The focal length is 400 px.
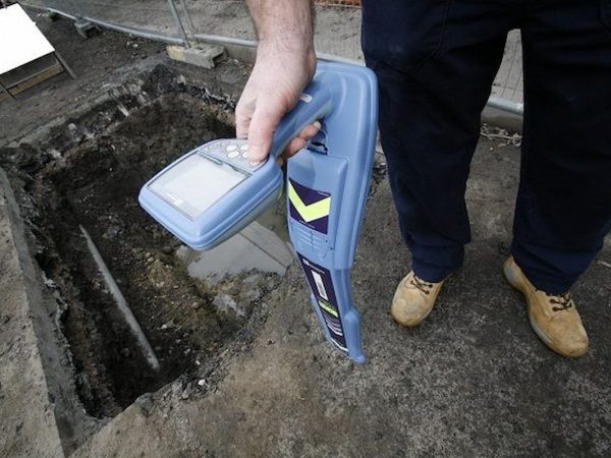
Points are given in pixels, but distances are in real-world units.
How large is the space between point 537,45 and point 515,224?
0.65 m

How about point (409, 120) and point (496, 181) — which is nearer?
point (409, 120)

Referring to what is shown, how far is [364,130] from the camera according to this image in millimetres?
870

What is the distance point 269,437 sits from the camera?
1.40 meters

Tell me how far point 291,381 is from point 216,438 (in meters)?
0.33

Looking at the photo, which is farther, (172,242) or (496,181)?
(172,242)

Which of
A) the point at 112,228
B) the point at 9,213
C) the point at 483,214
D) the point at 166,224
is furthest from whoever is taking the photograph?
the point at 112,228

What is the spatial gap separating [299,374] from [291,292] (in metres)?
0.37

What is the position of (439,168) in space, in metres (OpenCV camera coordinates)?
(0.39, -0.18, 1.18)

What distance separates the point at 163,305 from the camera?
2.36 metres

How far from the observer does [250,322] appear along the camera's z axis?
5.68 feet

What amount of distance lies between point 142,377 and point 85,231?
1313 mm

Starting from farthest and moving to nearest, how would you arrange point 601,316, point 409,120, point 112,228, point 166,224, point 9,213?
point 112,228, point 9,213, point 601,316, point 409,120, point 166,224

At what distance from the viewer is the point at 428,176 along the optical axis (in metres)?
1.19

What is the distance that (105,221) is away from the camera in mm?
2898

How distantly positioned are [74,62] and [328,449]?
416cm

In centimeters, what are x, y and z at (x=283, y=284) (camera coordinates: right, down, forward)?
(-10, 25, 182)

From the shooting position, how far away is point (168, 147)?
3.15 metres

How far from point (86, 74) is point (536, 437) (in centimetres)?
410

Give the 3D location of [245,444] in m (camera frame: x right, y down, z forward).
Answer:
(-0.21, 0.75, 1.40)

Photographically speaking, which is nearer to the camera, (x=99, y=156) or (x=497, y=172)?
(x=497, y=172)

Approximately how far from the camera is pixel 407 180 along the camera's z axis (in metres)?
1.24

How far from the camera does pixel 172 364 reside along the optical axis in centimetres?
207
